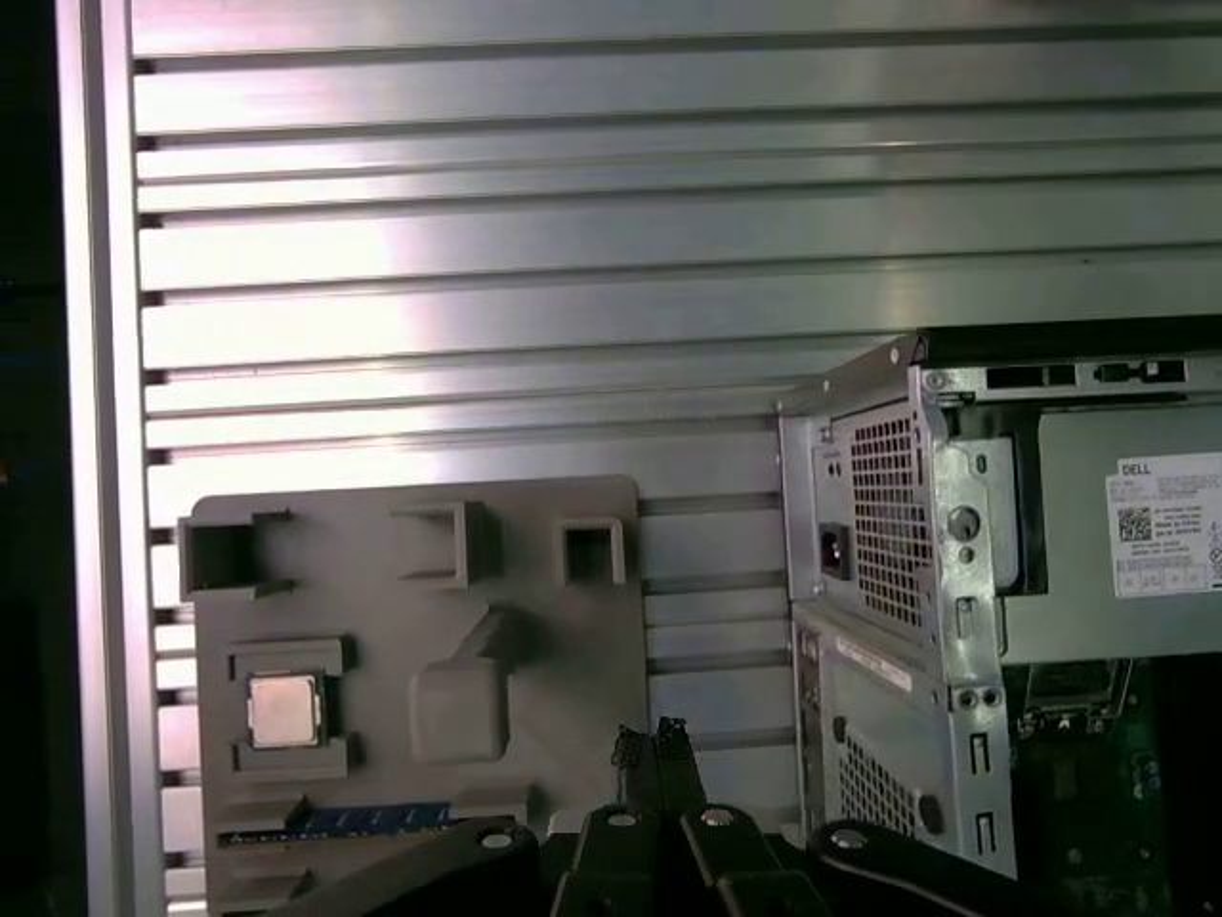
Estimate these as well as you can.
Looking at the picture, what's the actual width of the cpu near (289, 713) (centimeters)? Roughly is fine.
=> 4
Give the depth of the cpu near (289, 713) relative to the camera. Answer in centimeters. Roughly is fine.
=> 35
